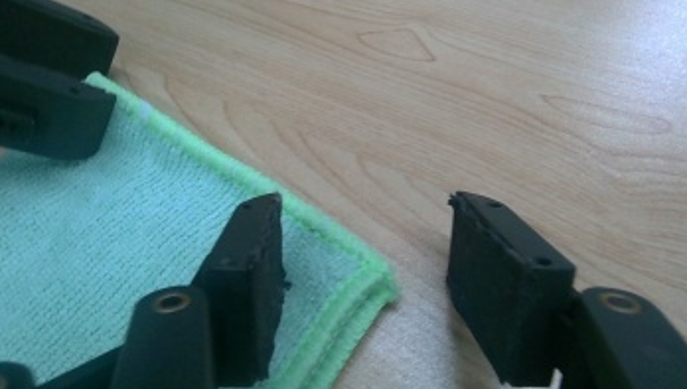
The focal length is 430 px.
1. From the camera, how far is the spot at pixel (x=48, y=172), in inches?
Roughly 4.6 in from the viewpoint.
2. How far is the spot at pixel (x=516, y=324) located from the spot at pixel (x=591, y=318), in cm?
They're about 1.2 cm apart.
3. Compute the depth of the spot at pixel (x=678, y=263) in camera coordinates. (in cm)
The spot at pixel (x=678, y=263) sits about 10.6 cm away.
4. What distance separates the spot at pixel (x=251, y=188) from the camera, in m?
It's roughly 0.107 m from the lens.
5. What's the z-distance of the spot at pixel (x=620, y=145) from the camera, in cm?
Approximately 12.6 cm.
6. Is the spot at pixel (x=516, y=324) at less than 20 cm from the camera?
yes
